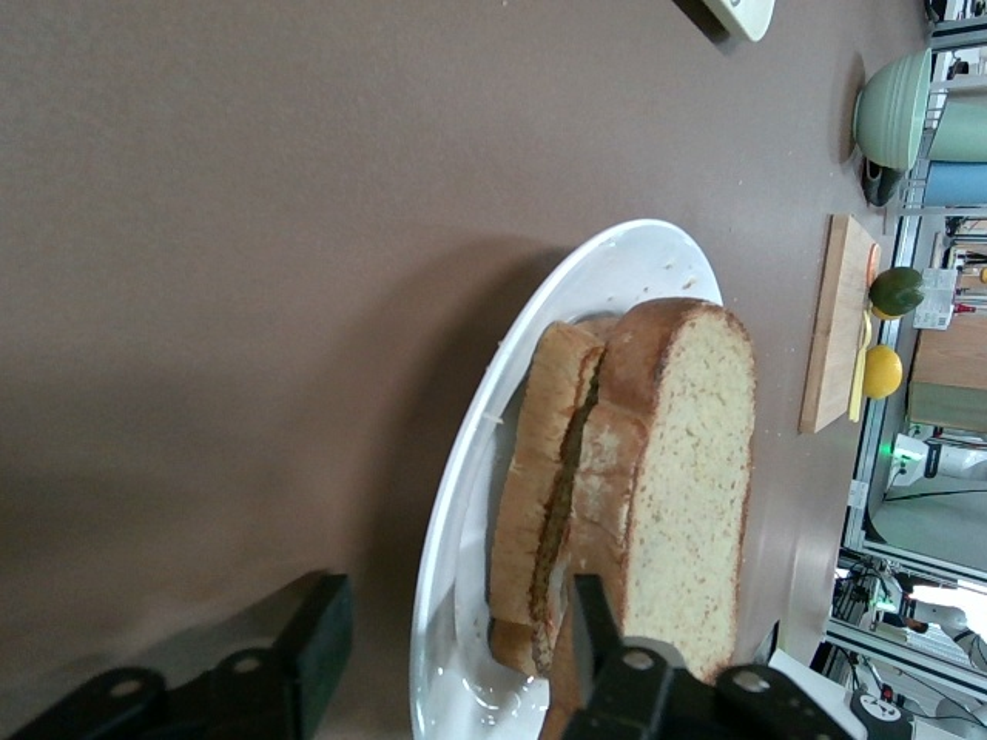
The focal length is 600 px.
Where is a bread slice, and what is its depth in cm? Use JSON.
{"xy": [560, 392], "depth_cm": 16.1}
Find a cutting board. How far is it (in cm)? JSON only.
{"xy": [841, 309], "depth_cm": 66.1}
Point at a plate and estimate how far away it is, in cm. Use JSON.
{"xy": [642, 261], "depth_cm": 20.7}
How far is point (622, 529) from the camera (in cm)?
15.4
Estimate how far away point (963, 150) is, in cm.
84.6
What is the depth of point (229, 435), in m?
0.129
